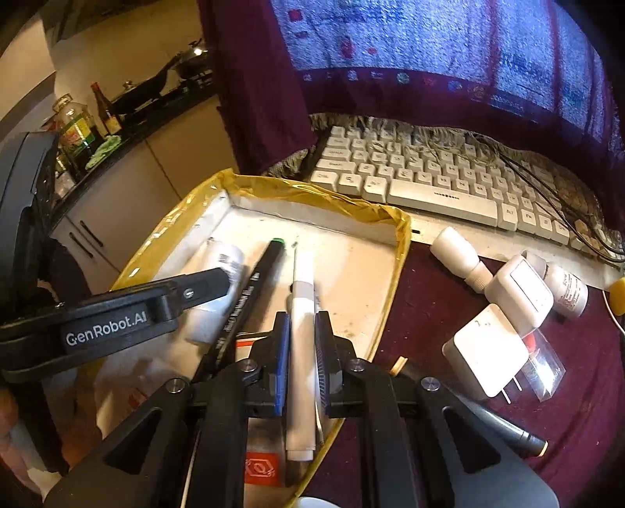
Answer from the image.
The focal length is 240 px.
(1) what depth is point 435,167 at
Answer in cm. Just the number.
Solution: 19.3
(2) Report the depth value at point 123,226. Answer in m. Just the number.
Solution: 0.667
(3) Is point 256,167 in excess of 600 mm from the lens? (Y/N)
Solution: N
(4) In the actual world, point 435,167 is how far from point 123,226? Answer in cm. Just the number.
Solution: 88.3
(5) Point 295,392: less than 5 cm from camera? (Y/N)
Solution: N
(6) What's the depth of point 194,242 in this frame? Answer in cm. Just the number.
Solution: 21.4
